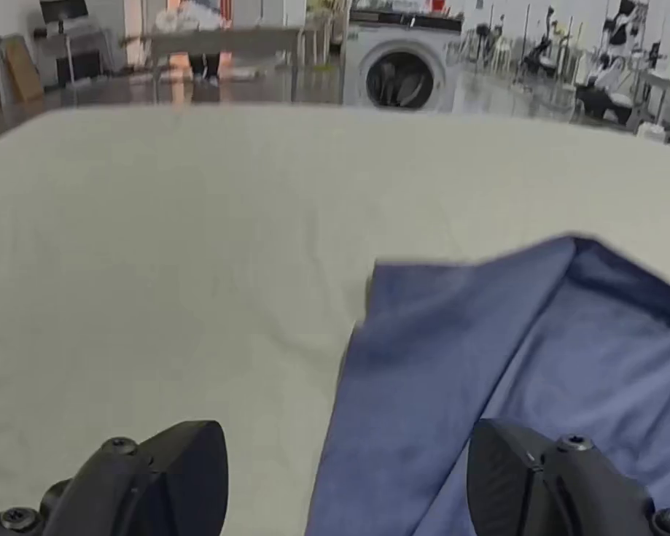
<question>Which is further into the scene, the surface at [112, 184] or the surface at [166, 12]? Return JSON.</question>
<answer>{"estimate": "surface at [166, 12]"}</answer>
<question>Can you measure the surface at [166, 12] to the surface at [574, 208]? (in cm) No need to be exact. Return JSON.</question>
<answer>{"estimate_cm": 220}</answer>
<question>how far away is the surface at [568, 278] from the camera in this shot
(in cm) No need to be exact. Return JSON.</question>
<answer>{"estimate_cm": 39}</answer>
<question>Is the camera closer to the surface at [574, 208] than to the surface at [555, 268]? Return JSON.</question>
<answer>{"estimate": false}</answer>
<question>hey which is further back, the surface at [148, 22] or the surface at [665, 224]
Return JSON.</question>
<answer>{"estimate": "surface at [148, 22]"}</answer>
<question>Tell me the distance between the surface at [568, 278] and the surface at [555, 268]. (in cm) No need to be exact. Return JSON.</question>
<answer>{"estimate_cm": 3}</answer>
